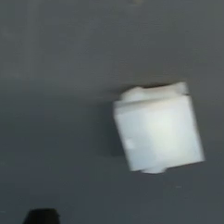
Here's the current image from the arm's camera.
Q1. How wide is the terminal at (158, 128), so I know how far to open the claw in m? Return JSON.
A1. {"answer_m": 0.025}

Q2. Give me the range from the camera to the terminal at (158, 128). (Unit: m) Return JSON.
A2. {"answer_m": 0.177}

